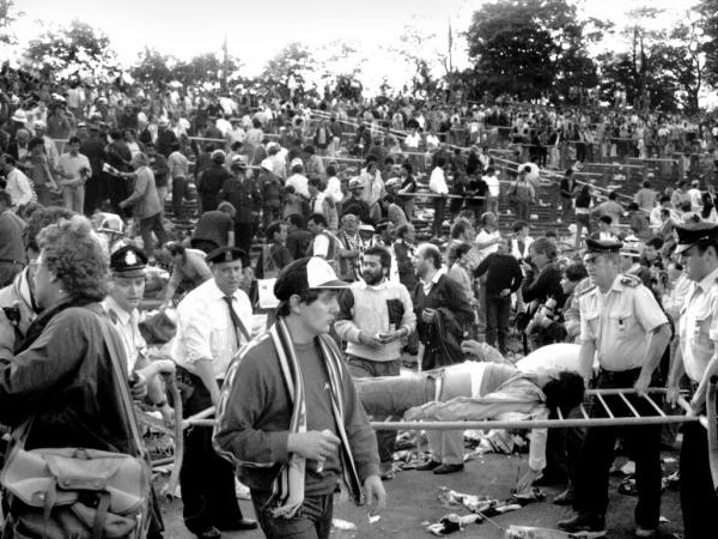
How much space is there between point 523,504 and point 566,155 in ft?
82.8

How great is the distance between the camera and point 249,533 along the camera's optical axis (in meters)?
6.46

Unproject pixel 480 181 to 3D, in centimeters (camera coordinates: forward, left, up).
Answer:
(2127, -273, 198)

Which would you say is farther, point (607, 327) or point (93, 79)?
point (93, 79)

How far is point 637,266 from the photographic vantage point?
9.42 m

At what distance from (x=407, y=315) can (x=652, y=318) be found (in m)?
2.23

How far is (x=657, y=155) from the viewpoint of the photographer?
36.0 metres

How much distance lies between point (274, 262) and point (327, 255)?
0.86 meters

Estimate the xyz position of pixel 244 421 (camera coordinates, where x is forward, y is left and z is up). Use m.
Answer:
(3.88, 0.47, -0.62)

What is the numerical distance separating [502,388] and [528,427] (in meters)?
1.30

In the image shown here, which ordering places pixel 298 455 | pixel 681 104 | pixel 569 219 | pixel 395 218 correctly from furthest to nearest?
pixel 681 104 > pixel 569 219 > pixel 395 218 > pixel 298 455

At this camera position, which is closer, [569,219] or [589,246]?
[589,246]

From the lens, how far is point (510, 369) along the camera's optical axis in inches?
273

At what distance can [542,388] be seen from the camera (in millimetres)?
6765

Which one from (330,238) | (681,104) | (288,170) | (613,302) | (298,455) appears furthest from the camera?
(681,104)

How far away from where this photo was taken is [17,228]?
9936 mm

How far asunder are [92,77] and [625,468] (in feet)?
103

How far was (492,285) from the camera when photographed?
41.3 ft

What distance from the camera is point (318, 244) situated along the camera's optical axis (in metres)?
11.3

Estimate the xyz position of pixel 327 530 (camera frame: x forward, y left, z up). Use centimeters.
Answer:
(413, 14, -113)

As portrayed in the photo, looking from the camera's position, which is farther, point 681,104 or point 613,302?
point 681,104

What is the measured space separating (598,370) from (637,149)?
100 feet

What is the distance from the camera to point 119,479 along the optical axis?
3.53m
